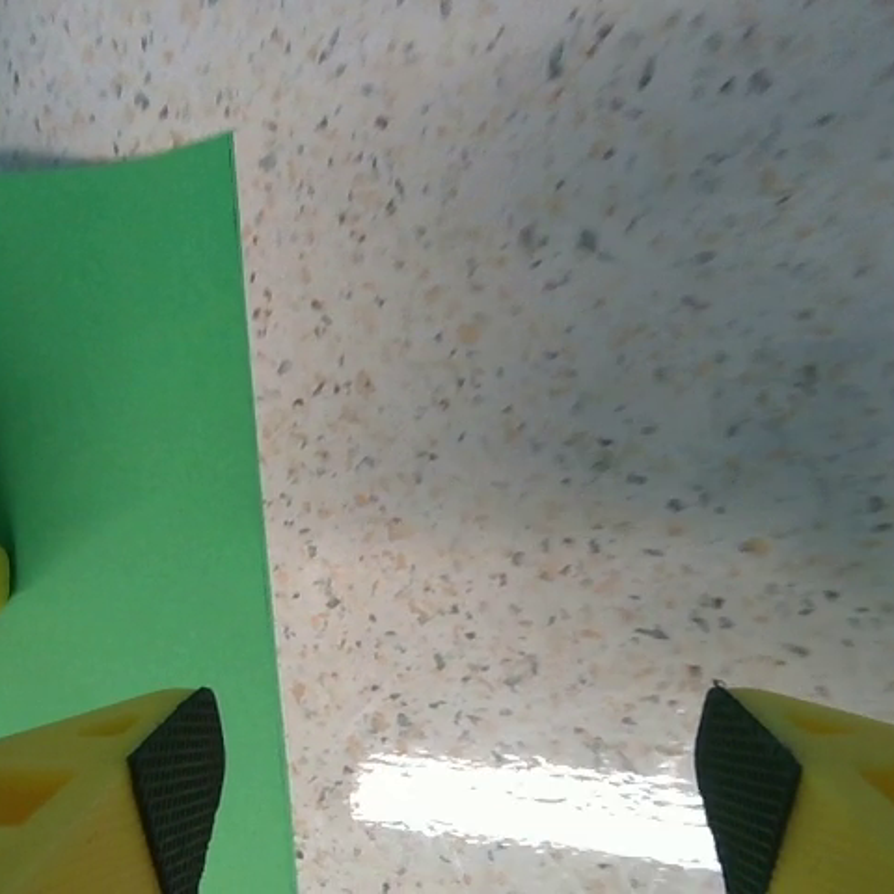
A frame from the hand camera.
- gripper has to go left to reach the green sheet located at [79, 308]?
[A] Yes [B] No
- [A] Yes
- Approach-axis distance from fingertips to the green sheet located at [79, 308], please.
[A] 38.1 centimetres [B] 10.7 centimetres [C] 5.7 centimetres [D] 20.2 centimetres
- [B] 10.7 centimetres
